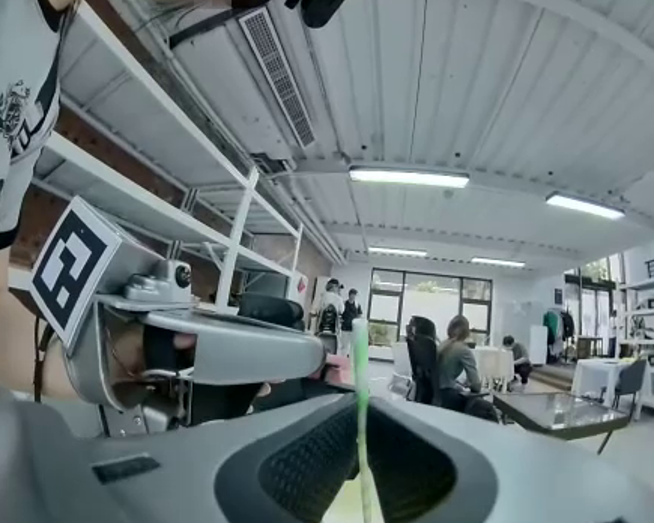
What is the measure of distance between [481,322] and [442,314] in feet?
2.863

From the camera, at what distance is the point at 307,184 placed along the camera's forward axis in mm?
3059

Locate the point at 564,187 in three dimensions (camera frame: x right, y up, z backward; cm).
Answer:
(263.8, 94.6, -172.6)

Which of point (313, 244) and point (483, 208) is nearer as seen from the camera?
point (483, 208)

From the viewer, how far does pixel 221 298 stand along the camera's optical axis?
52.24 inches

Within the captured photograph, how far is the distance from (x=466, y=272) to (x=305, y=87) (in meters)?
4.374

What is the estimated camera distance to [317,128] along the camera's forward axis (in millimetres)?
2091

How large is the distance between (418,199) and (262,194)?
2.016 m

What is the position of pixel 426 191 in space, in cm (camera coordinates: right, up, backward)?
(123.0, 91.3, -267.7)

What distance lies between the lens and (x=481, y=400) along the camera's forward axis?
45.07 inches

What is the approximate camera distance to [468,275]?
422.4cm

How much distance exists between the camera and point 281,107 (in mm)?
1578

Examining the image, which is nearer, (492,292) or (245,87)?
(245,87)

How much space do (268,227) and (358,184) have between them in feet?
4.334

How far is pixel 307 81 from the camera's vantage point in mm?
1596

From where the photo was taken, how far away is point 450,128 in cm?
168.7
